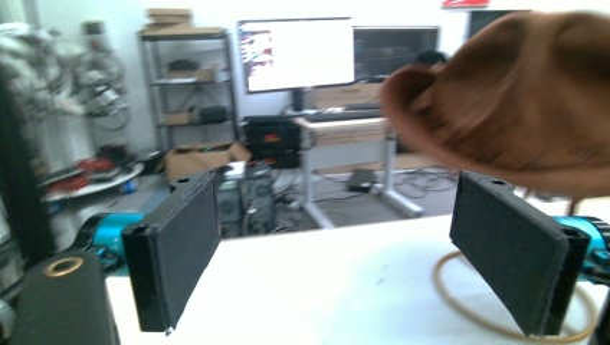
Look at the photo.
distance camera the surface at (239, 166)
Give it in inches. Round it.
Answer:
Roughly 72 inches.
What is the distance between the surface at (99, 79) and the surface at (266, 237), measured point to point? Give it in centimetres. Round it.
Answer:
Roughly 282 centimetres.
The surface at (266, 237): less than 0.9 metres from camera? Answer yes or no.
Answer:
Yes.
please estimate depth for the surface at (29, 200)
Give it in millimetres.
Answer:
Roughly 889 millimetres.
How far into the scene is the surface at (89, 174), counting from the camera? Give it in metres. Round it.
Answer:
Roughly 2.38 metres.
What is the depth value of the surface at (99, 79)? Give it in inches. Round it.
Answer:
Roughly 103 inches.
